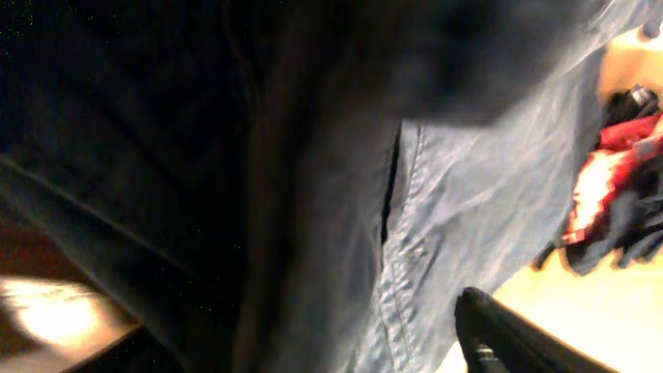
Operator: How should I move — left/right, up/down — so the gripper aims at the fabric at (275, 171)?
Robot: left by 1.4 cm and up by 3.8 cm
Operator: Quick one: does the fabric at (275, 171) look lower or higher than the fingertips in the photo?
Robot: higher
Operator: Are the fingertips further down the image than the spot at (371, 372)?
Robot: no
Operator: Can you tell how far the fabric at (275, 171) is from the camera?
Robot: 8.5 cm
